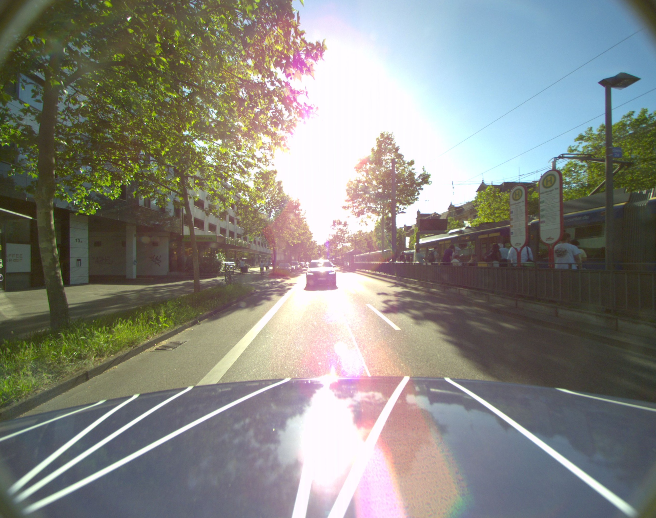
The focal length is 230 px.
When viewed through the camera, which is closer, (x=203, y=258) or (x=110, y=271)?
(x=110, y=271)

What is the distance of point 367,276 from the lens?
21666 millimetres

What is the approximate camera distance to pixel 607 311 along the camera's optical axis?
423cm

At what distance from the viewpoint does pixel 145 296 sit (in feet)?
35.2

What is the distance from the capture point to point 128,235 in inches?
710

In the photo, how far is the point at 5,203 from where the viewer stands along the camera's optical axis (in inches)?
421

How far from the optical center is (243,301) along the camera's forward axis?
32.5 ft

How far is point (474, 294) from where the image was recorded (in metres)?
7.94

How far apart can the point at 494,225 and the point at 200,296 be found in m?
14.3

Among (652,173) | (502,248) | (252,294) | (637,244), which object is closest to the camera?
(637,244)

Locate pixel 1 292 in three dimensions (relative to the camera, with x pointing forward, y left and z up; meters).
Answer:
(9.70, 13.79, -1.28)

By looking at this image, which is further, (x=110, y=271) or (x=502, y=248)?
(x=110, y=271)

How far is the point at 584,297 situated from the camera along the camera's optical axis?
15.2 ft

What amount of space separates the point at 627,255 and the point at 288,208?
22248 millimetres

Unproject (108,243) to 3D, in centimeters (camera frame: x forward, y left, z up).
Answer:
(2180, 2085, 175)

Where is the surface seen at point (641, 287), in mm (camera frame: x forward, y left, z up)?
(3820, -5179, -436)

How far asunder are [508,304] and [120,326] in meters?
9.60

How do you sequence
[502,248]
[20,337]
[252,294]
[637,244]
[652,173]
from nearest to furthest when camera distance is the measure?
[20,337] → [637,244] → [502,248] → [252,294] → [652,173]

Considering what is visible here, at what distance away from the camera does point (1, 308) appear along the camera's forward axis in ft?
25.7

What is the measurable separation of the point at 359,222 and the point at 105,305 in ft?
70.5

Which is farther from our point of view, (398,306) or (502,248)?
(502,248)

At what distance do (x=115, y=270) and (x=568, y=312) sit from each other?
100 ft

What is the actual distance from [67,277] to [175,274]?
8.85 m
